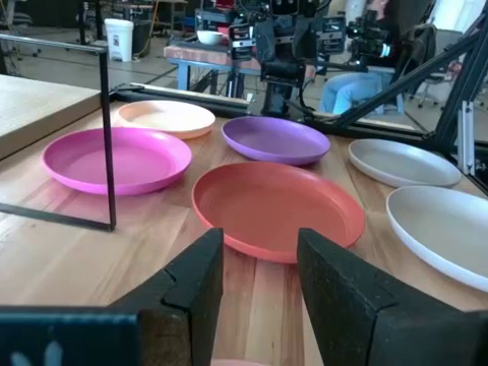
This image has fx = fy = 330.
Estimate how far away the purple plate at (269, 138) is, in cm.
57.7
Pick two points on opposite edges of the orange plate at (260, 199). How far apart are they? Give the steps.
True size ≈ 19.2 cm
Edge pixels: (192, 191), (360, 233)
Size in the image = √((360 - 192)² + (233 - 191)²) = 173 px
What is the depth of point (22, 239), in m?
0.32
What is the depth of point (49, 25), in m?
5.41
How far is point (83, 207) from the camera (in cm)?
37.8
